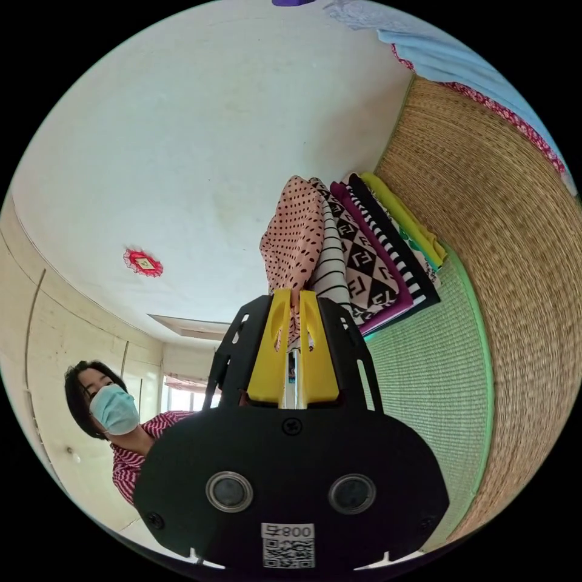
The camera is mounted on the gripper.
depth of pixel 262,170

13.9 inches

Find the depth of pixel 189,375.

118.0 inches

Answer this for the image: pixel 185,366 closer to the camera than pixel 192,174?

nope

